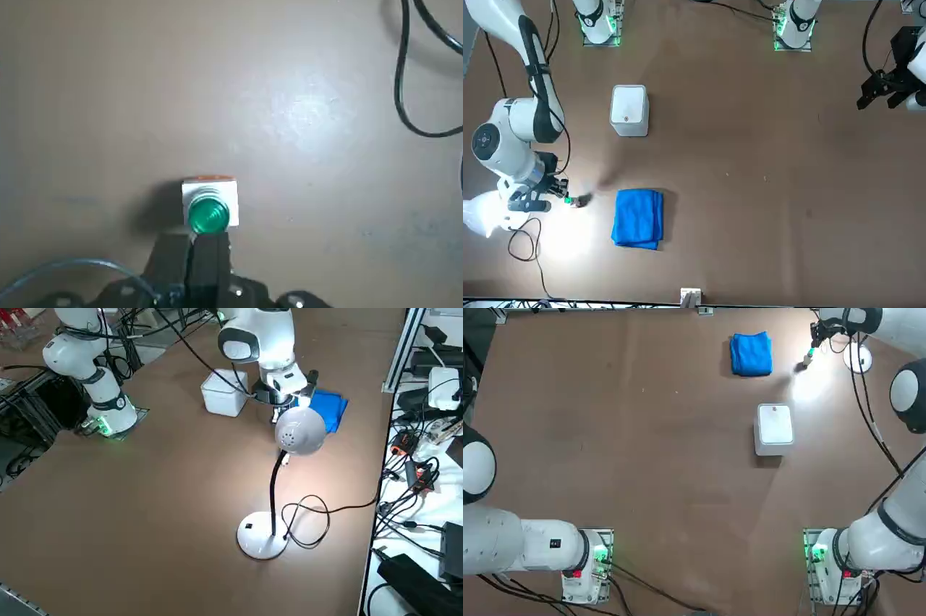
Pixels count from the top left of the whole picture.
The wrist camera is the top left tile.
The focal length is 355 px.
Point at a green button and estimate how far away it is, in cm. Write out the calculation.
Pixel: (209, 213)
Edges: (188, 215), (228, 215)
Size in the image = 228 - 188 = 40 px
Actual size ~ 2.4 cm
Depth = focal length * actual size / size in the image = 355 * 2.4 / 40 = 21.3 cm
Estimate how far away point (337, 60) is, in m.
0.28
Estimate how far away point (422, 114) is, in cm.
27.9
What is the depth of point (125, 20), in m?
0.27
